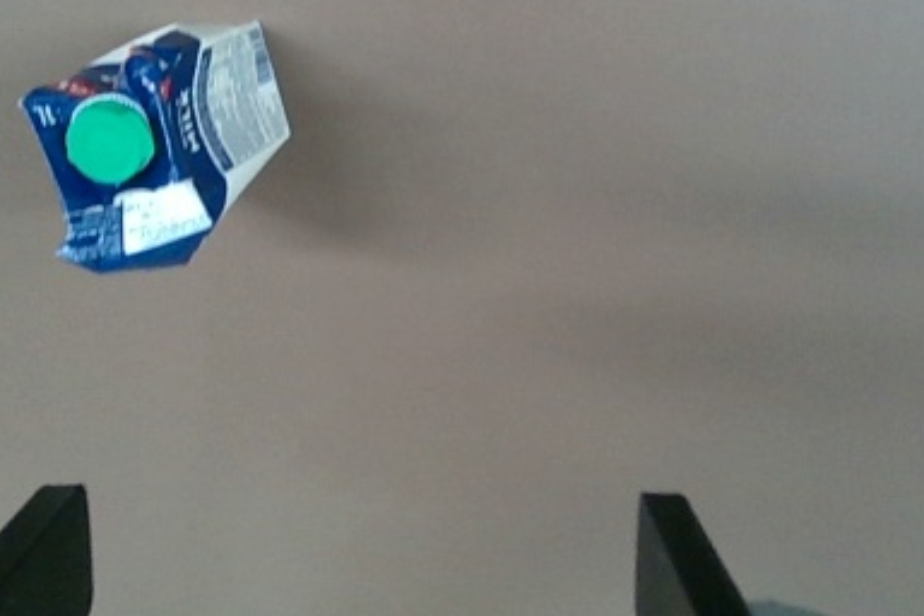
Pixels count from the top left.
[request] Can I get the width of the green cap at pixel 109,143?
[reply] About 3.3 cm across.
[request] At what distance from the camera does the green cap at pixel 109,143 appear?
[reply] Somewhere near 35.7 cm.
